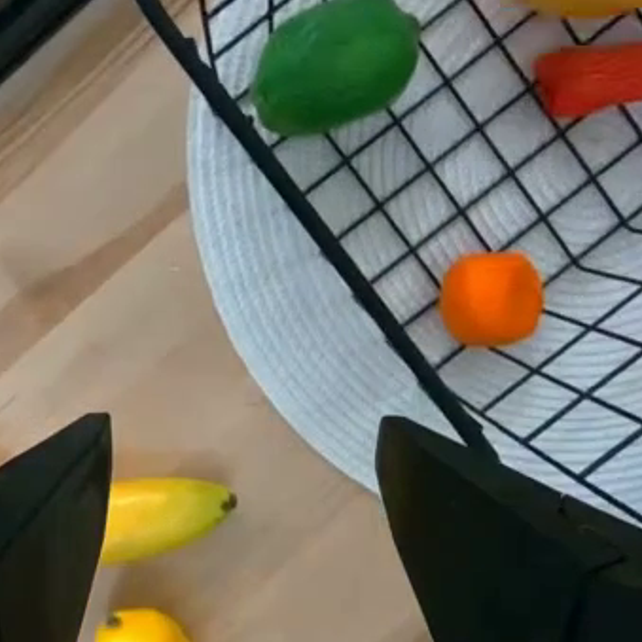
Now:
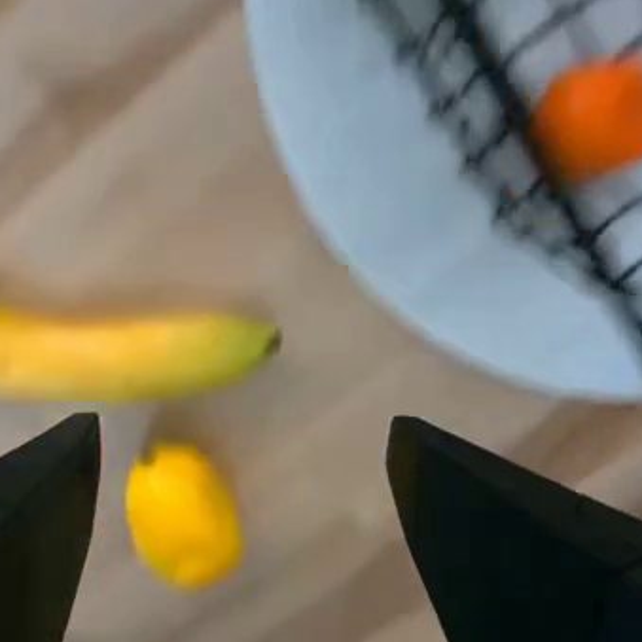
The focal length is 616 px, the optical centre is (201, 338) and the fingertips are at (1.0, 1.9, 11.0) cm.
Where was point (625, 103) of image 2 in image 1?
[510, 291]
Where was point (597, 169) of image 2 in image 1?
[490, 345]
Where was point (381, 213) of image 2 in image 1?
[317, 380]
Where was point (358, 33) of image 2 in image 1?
[283, 230]
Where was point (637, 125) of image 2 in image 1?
[523, 309]
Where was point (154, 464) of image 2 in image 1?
[120, 626]
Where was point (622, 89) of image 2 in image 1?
[506, 281]
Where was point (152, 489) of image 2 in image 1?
out of view
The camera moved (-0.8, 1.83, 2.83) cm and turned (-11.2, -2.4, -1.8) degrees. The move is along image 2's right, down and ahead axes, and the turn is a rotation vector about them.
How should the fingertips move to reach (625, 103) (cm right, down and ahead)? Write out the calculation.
In image 1: (510, 291)
Lens distortion: small
Without the rotation = (510, 291) rotated by (11.2, 2.4, 1.8) degrees = (558, 175)
Shift in y = 175 - 103 = 72 px
Pixels from centre = 175 - 338 = -163 px
Depth = (focal length * move down - pixels from centre * move ahead) / shift = (616 * 1.83 - (-163) * 2.83) / 72 = (1127.28 - (-461.29)) / 72 = 1588.57 / 72 = 22.1 cm
Right of the camera ~ 15.5 cm
Down from the camera ~ -8.6 cm
Offset = (right, down, depth) - fingertips = (15.5, -8.6, 22.1) - (1.0, 1.9, 11.0) = (14.5, -10.5, 11.1) cm
Between the fingers? no
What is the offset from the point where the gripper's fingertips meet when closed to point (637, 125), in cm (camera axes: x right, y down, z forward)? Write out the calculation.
In image 1: (523, 309)
Lens distortion: small
Without the rotation = (523, 309) rotated by (11.2, 2.4, 1.8) degrees = (569, 195)
Shift in y = 195 - 125 = 70 px
Pixels from centre = 195 - 338 = -143 px
Depth = (focal length * move down - pixels from centre * move ahead) / shift = (616 * 1.83 - (-143) * 2.83) / 70 = (1127.28 - (-404.69)) / 70 = 1531.97 / 70 = 21.9 cm
Right of the camera ~ 15.7 cm
Down from the camera ~ -7.7 cm
Offset = (right, down, depth) - fingertips = (15.7, -7.7, 21.9) - (1.0, 1.9, 11.0) = (14.7, -9.6, 10.9) cm
Between the fingers? no
